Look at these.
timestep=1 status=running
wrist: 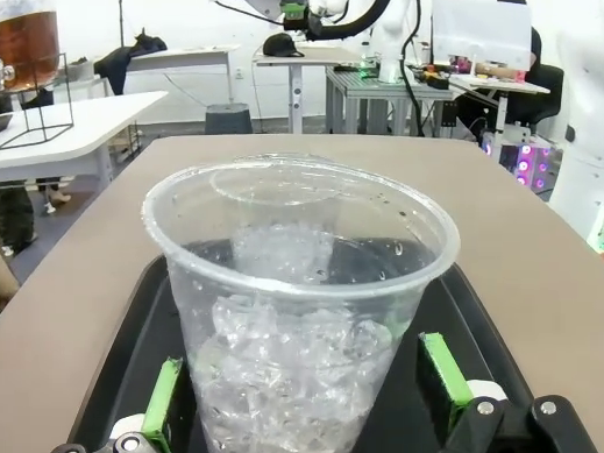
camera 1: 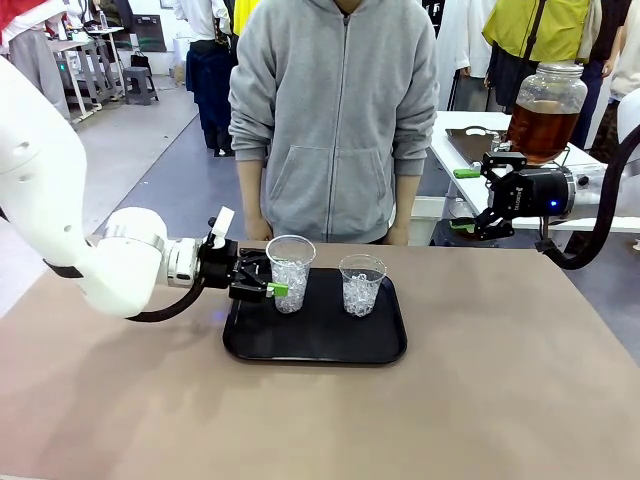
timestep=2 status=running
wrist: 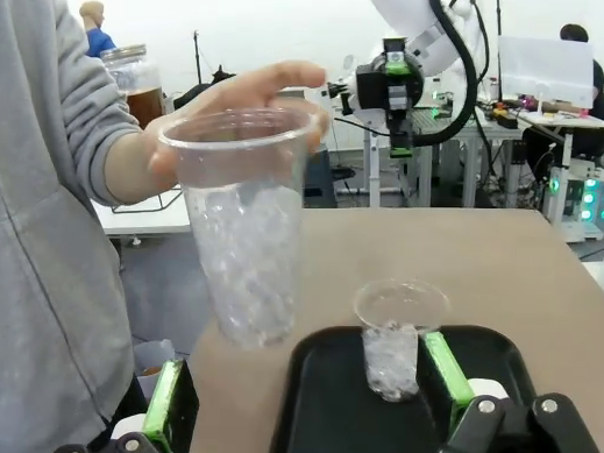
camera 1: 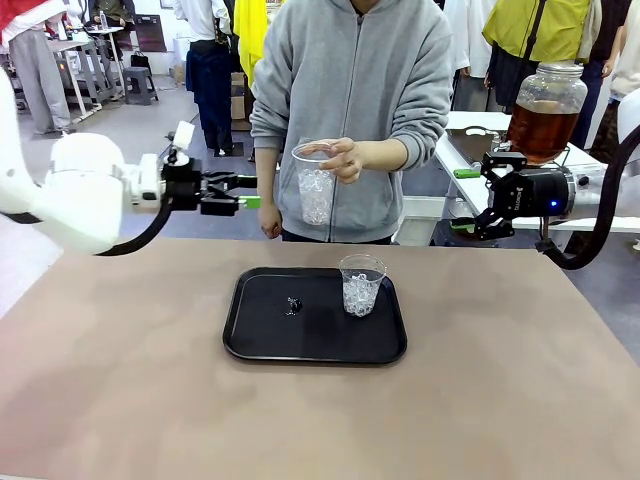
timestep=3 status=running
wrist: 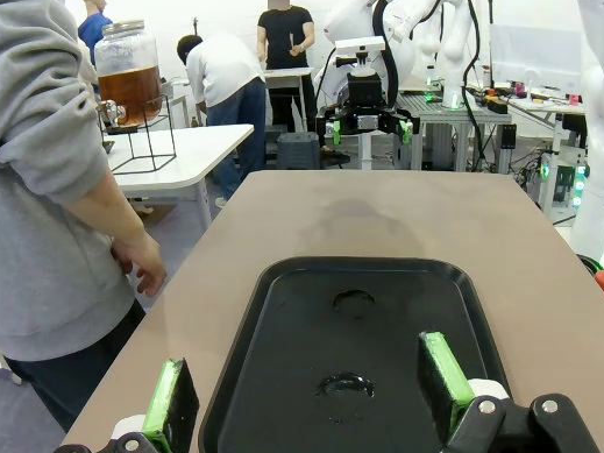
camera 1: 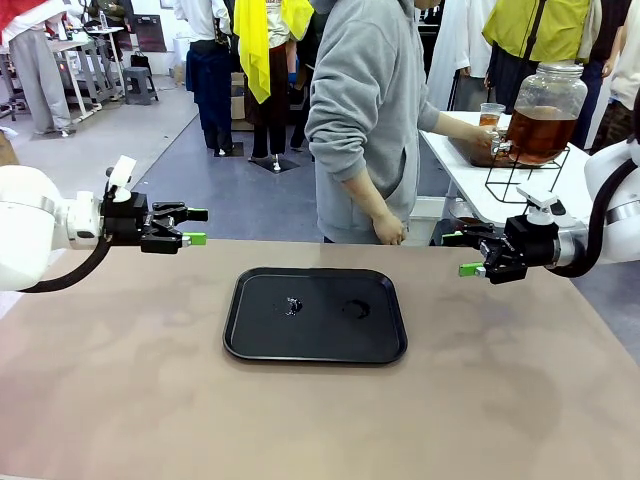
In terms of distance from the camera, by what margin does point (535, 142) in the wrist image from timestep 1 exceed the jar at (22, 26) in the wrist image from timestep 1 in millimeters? Just about 1749 mm.
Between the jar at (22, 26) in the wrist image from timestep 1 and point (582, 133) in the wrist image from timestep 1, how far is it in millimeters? Roughly 1025 mm.
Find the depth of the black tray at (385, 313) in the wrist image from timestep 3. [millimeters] Roughly 468 mm.
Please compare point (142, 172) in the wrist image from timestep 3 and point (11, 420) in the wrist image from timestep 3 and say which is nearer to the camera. Point (142, 172) in the wrist image from timestep 3, I think.
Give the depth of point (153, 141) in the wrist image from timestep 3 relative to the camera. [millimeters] Roughly 1245 mm.
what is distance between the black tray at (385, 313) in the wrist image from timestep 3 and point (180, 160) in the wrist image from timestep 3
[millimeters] About 758 mm, straight-line.
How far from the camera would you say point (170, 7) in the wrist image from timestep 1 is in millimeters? Somewhere near 3279 mm.
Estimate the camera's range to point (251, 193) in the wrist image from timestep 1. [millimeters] 154 mm or so.
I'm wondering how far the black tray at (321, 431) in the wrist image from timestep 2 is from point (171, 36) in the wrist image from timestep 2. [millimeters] Best guess: 4115 mm.
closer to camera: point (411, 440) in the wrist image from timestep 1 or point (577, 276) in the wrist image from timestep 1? Looks like point (411, 440) in the wrist image from timestep 1.
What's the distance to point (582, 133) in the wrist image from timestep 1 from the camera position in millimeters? Close to 561 mm.
